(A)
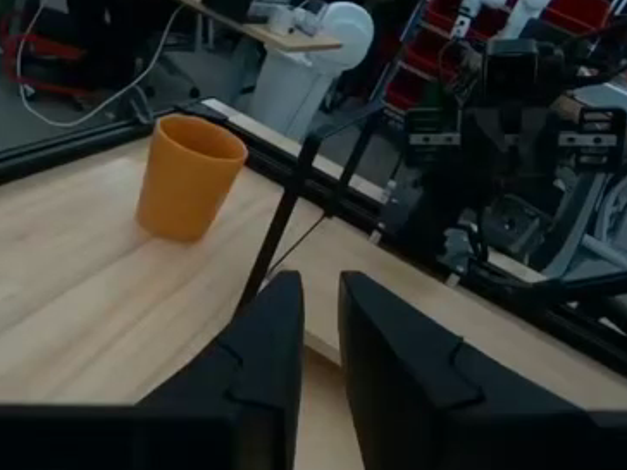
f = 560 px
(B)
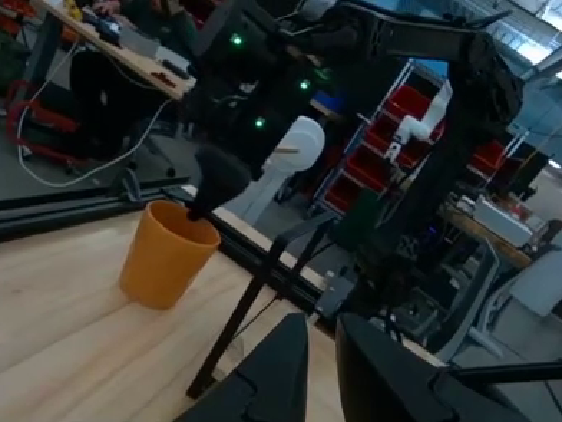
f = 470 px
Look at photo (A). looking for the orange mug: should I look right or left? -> left
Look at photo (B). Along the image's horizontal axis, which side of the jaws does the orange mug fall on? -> left
